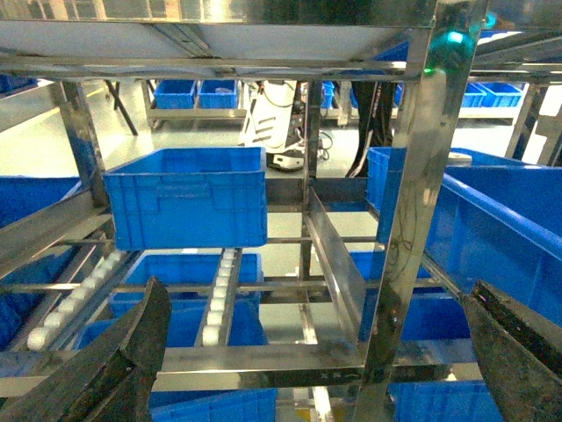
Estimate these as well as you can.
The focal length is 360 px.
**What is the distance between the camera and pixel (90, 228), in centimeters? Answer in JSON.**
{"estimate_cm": 97.9}

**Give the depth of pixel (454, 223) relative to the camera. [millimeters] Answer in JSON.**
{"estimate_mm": 595}

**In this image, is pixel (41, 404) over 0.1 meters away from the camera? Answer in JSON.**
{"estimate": false}

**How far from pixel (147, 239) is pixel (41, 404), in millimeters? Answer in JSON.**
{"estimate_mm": 702}

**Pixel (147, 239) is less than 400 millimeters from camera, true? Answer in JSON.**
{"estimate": false}

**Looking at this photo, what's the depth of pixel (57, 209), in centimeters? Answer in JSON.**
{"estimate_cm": 88.7}

